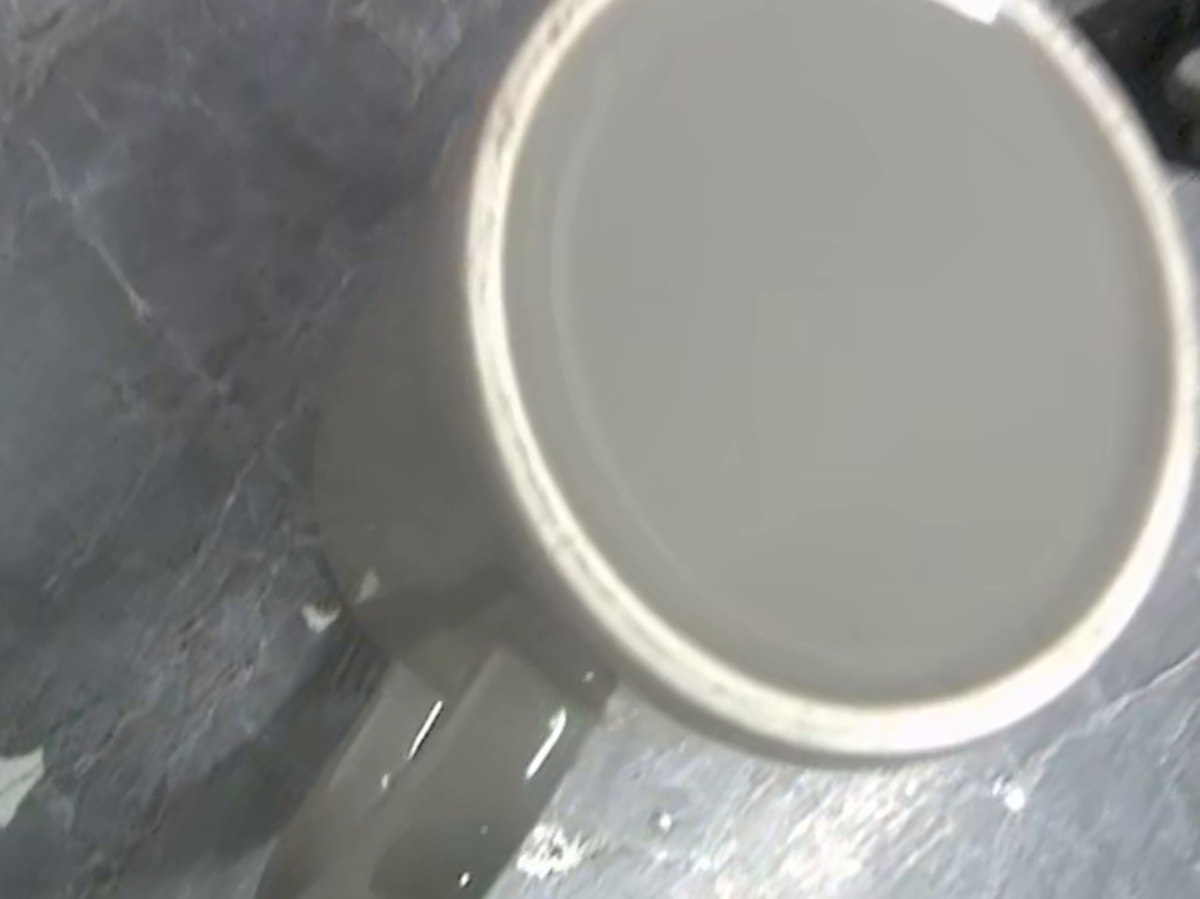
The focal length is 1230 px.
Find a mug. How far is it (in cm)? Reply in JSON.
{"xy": [764, 411], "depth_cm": 11.3}
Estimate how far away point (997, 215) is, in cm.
12.3
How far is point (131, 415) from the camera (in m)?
0.198
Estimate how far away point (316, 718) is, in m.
0.198
